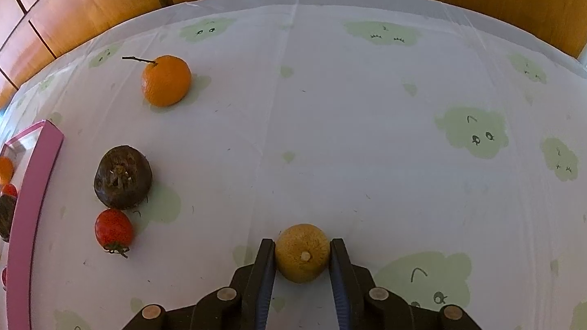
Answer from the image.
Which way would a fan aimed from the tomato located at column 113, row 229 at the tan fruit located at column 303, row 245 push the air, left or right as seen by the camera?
right
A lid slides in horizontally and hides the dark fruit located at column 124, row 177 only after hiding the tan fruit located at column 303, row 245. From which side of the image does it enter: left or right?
right
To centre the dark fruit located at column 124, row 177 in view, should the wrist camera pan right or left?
left
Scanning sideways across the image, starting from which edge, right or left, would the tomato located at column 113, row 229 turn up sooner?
left
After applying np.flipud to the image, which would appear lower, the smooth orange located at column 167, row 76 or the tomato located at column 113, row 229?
the smooth orange
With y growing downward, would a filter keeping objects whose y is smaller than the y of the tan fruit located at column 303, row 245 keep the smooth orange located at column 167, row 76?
yes
